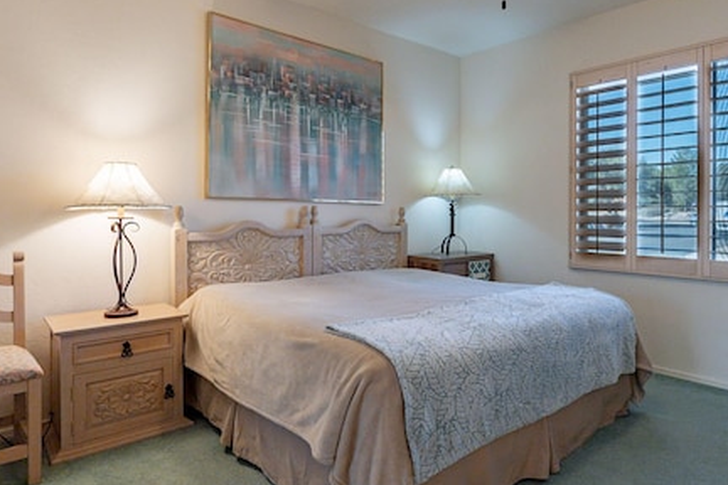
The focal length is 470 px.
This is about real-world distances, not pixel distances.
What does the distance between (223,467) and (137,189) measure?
1.45m

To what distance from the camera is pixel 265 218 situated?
136 inches

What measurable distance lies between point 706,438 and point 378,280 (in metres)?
2.05

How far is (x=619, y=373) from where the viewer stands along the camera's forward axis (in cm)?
251

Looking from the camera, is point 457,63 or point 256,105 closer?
point 256,105

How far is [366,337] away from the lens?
1754 millimetres

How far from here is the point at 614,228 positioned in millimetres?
3618

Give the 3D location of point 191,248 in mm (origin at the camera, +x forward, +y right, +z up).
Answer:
(3024, -1087, -29)

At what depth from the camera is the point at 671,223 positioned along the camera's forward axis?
10.9 feet

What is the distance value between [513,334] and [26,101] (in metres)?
2.75

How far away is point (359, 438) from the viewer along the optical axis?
1.60 m

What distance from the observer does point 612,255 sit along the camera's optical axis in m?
3.66

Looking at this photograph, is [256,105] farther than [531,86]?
No

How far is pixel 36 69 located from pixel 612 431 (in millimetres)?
3692

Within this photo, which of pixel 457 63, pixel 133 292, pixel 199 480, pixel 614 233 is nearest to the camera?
pixel 199 480

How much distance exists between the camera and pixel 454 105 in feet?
15.4

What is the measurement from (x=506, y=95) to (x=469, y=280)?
2014 millimetres

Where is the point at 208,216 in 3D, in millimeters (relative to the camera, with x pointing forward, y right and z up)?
(3201, -1043, 184)

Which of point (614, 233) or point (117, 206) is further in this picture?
point (614, 233)

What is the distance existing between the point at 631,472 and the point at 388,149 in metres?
2.92

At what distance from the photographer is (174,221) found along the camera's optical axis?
3.08 metres

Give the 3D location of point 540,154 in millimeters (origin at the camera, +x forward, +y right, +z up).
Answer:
(4086, 1562, 790)

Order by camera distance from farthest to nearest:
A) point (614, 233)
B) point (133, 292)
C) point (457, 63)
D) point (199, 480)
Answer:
point (457, 63) → point (614, 233) → point (133, 292) → point (199, 480)
